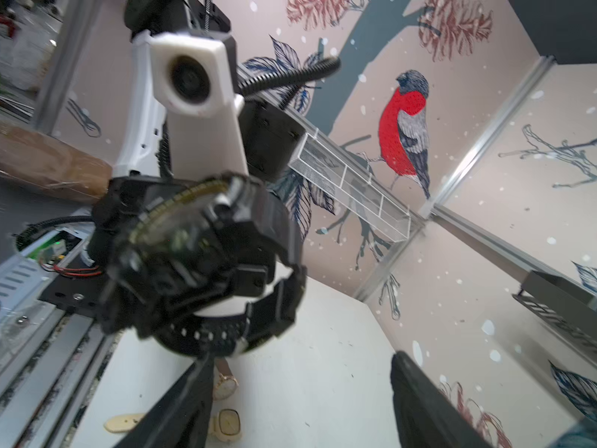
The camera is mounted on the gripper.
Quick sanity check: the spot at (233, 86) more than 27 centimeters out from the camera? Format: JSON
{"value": false}
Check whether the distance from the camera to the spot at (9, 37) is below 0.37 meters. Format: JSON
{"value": false}
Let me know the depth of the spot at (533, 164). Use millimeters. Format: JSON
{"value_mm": 699}
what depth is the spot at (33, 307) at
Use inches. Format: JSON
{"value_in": 11.7}
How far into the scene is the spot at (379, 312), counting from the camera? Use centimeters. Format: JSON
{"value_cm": 91.6}
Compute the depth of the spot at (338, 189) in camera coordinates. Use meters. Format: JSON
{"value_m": 0.714}
